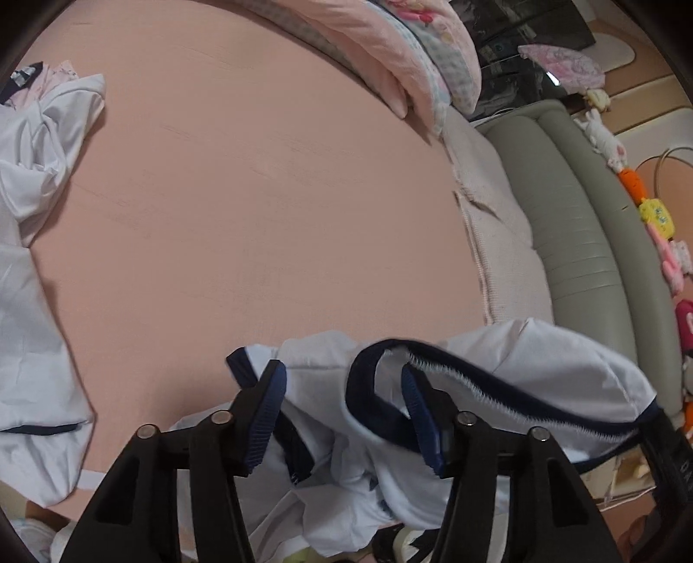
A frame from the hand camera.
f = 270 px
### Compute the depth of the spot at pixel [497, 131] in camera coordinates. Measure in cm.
Around 100.0 cm.

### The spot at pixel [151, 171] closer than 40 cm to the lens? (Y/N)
Y

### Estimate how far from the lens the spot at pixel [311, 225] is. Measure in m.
The spot at pixel [311, 225] sits about 0.278 m away.

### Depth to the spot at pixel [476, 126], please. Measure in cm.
About 110.8 cm from the camera.

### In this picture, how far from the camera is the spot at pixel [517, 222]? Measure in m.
0.728 m from the camera.

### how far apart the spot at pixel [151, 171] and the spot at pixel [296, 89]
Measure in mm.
Best guess: 296 mm.

